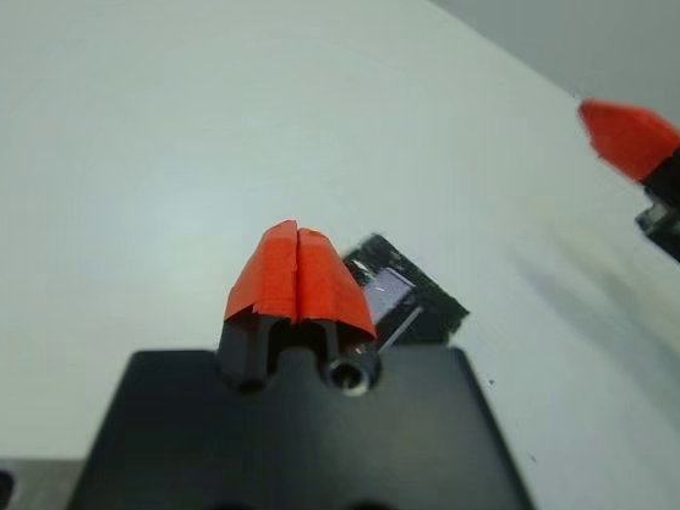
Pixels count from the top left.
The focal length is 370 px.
Input: distance from camera to point 401,421?
Output: Approximately 5.0 centimeters.
Input: camera to point 93,48 longer than camera to point 278,67? (yes/no)
Output: No.
Input: Is it more than 30 centimeters from the camera to point 110,270? (yes/no)
Output: No.
Input: From this vantage point, how far off is point 473,67?
Output: Approximately 57.5 centimeters.
Input: distance from camera to point 658,77?
Output: Approximately 60.9 centimeters.
Input: What distance is point 168,248 from the camera at?
Output: Approximately 15.5 centimeters.
Input: Any idea how far point 658,77 is from point 401,421?
Output: Approximately 78.9 centimeters.
